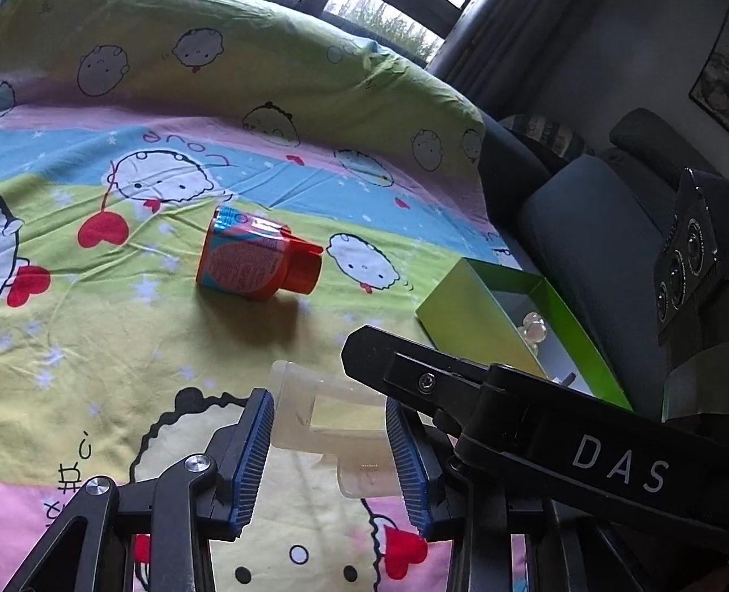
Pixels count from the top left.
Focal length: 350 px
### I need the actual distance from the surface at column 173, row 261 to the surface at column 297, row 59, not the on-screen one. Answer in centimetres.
42.9 cm

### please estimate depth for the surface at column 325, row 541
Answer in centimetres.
14.5 cm

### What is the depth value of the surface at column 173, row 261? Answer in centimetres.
22.0 cm

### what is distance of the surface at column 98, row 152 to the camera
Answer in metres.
0.243 m

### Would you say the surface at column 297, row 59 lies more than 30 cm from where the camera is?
yes

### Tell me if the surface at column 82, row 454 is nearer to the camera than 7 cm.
no

